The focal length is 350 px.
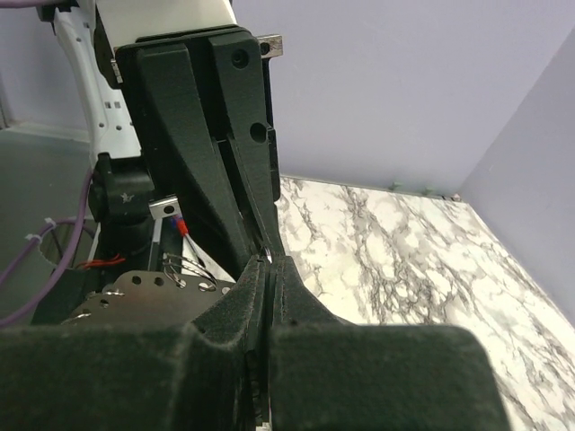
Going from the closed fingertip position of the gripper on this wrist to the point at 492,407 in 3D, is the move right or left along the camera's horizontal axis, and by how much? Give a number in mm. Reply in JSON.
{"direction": "right", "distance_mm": 22}

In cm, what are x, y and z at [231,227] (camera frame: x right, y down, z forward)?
(-2.6, 0.4, 15.3)

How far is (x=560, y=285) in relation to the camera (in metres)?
0.70

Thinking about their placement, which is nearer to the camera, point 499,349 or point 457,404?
point 457,404

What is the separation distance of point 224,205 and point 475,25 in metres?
0.75

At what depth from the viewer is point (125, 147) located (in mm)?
412

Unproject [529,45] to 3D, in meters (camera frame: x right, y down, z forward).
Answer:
(0.495, -0.358, 0.720)

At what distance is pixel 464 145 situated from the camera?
34.03 inches

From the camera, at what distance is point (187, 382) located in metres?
0.04

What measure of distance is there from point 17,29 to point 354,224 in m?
0.66

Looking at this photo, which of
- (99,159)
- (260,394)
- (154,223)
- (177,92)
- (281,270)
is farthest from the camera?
(154,223)

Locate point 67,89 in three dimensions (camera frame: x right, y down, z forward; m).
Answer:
(-0.397, -0.230, 0.620)

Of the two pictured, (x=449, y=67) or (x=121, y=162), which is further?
(x=449, y=67)

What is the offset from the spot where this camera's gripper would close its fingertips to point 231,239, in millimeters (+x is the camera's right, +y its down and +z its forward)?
(-20, -10, 4)

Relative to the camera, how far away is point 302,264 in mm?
576

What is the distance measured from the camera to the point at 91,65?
40.8 cm

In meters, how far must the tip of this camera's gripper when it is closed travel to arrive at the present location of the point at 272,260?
0.01

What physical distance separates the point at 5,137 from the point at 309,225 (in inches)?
21.75

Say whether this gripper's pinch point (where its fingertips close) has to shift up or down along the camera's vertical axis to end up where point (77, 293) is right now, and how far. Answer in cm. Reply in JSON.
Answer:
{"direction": "down", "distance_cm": 7.3}

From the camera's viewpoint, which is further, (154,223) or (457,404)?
(154,223)

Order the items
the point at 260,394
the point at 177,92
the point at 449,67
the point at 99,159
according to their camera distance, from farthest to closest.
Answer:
1. the point at 449,67
2. the point at 99,159
3. the point at 177,92
4. the point at 260,394

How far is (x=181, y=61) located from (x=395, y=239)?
62.2 centimetres

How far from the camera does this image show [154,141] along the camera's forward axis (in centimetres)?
16.3

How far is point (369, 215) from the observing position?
0.74 meters

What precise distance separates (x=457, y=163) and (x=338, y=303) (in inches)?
22.75

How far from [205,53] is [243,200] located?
0.07 metres

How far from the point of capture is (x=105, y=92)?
1.346 feet
